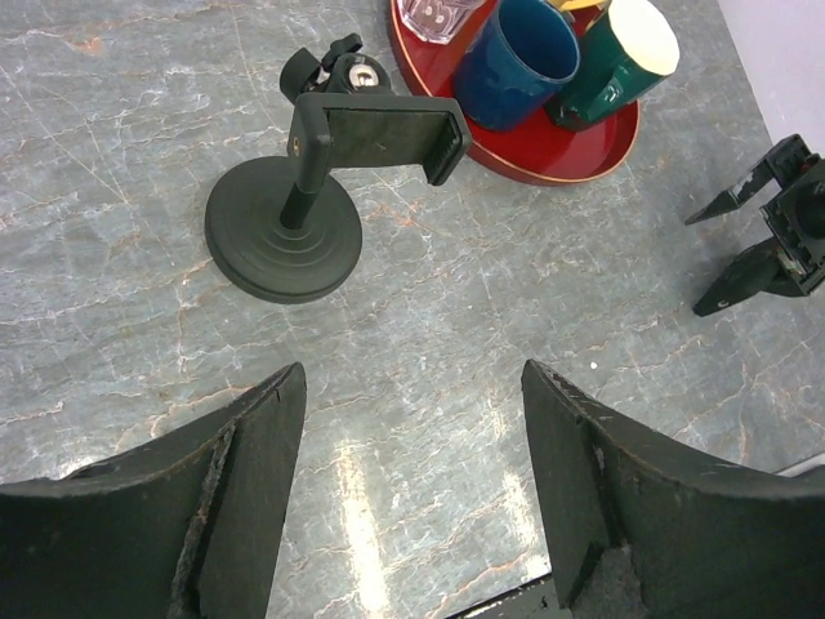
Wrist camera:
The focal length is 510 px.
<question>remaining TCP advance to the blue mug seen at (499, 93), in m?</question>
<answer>0.343 m</answer>
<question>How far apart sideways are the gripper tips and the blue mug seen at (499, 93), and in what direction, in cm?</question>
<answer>7.2 cm right</answer>
